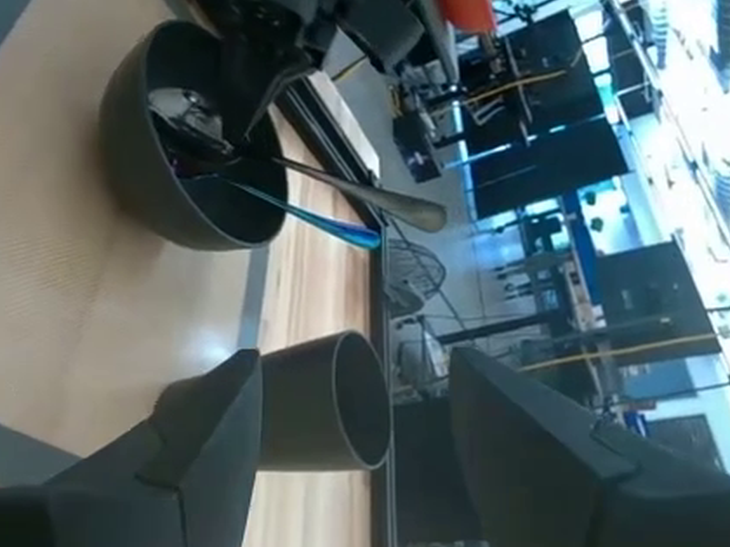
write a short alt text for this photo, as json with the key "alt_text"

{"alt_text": "a gripper's view of a table with a bowl holding utensils and a cup, with a cluttered workspace in the background"}

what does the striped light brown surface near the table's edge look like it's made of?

wood, or something wood-look

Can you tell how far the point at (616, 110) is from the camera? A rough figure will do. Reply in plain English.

By my estimate, the point at (616, 110) is 4.6 m from the camera.

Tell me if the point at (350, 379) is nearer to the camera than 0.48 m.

Yes.

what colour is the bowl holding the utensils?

the bowl is dark grey.

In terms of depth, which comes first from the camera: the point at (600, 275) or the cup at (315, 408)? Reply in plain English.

Of the point at (600, 275) and the cup at (315, 408), the lower depth value goes to the cup at (315, 408).

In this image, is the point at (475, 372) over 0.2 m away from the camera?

No.

